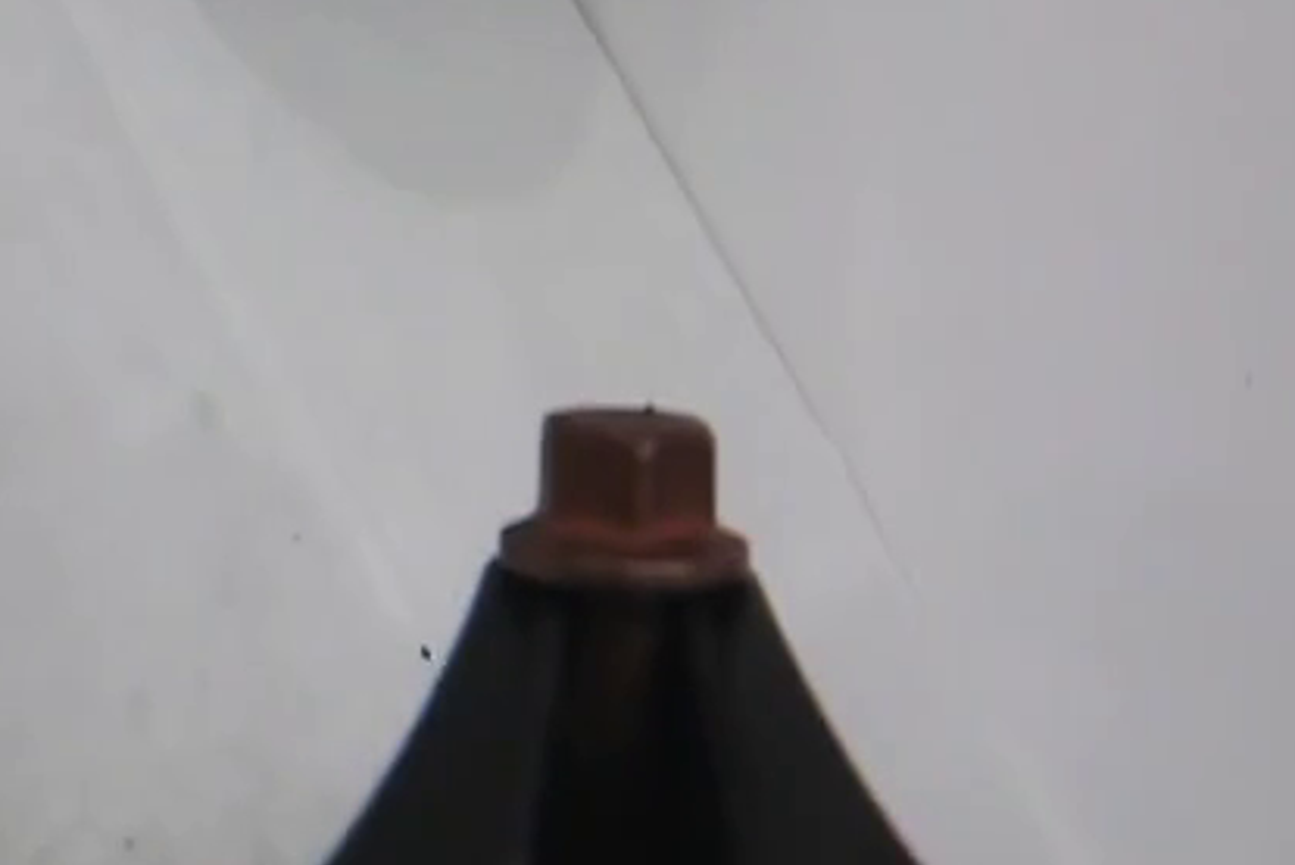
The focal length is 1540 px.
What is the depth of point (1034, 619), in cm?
55.4
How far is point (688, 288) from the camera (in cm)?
58.3
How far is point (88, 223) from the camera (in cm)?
39.1
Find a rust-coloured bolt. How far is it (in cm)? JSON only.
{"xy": [628, 476], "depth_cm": 10.2}
